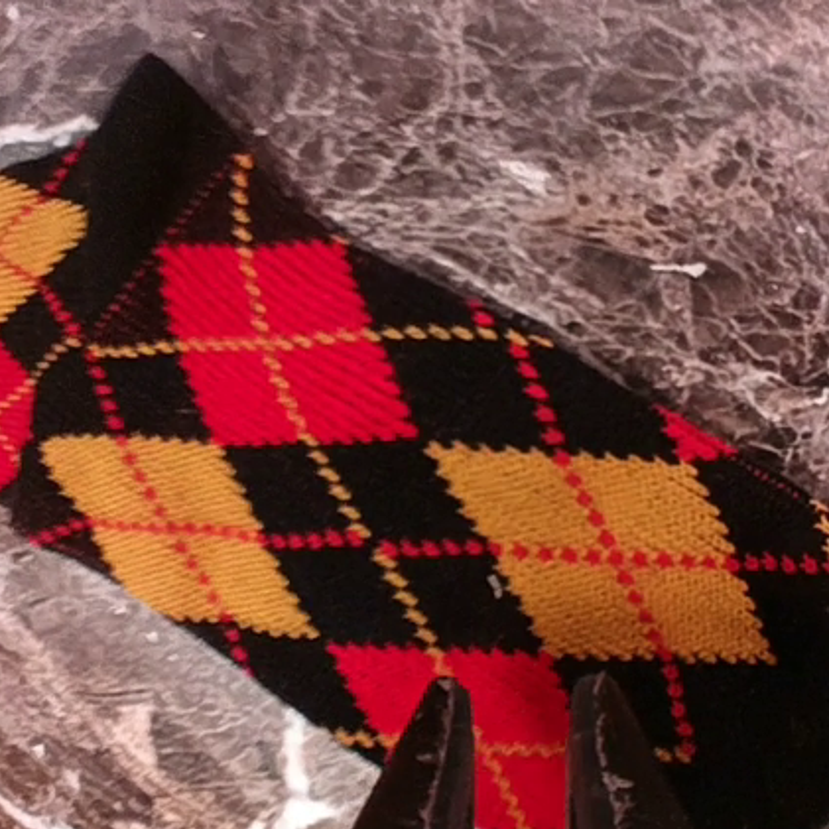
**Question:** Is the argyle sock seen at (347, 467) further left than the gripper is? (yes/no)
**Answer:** Yes.

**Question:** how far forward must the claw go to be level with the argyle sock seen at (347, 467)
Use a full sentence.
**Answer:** The gripper's remaining advance to be level with the argyle sock seen at (347, 467) is 37 mm.

